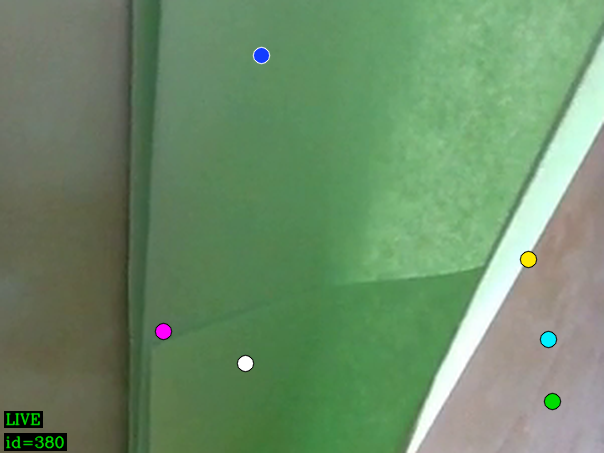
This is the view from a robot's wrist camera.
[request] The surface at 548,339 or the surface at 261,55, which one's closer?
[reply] surface at 261,55
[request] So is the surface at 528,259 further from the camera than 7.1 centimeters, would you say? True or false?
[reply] True
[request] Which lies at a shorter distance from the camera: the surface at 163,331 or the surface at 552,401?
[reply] surface at 163,331
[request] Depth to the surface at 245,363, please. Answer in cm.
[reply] 8.3
